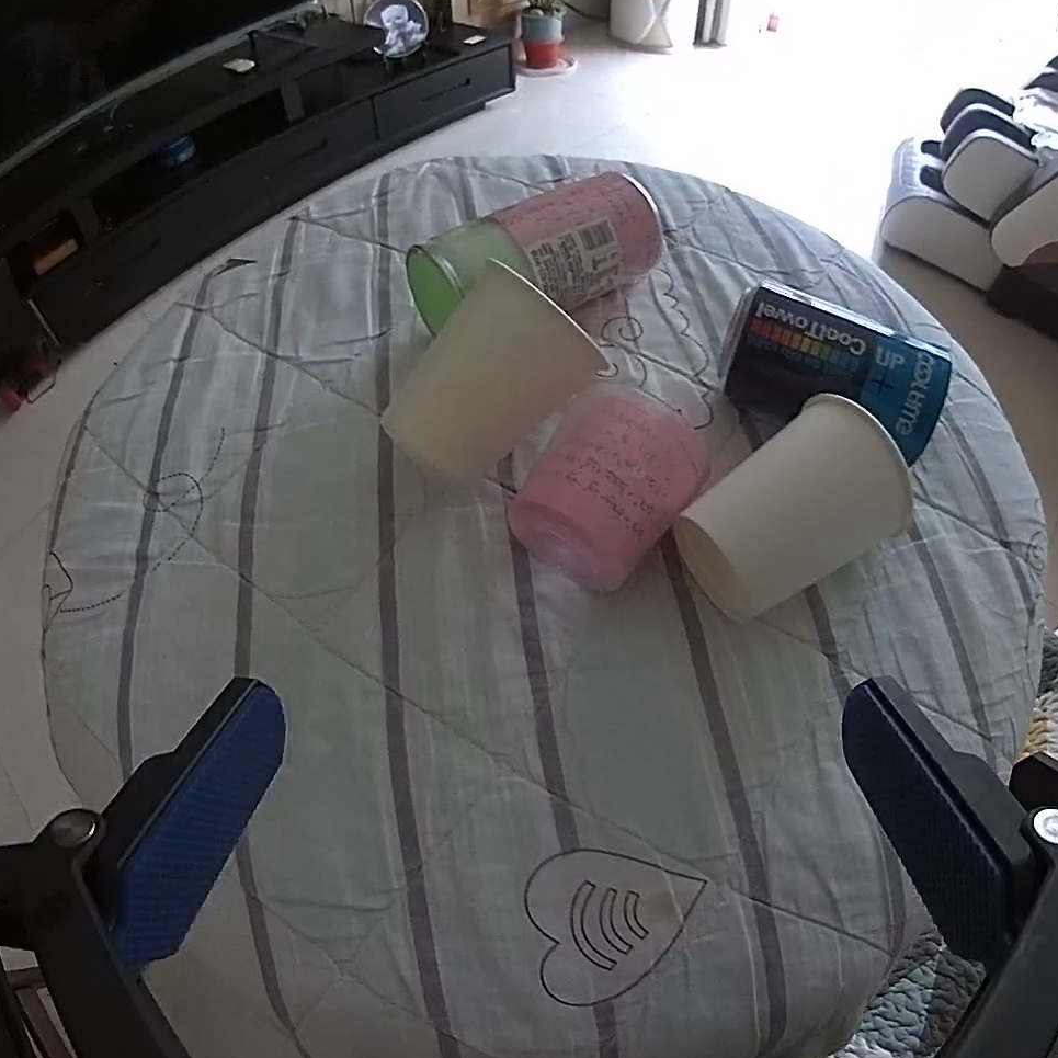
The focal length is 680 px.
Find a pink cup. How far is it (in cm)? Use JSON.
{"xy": [612, 486], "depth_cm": 26.2}
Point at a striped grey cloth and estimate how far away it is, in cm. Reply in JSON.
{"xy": [376, 754], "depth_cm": 25.0}
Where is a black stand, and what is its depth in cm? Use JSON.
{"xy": [337, 117], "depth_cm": 152.9}
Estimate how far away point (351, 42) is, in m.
1.445
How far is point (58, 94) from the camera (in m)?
1.071
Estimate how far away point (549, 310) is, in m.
0.289
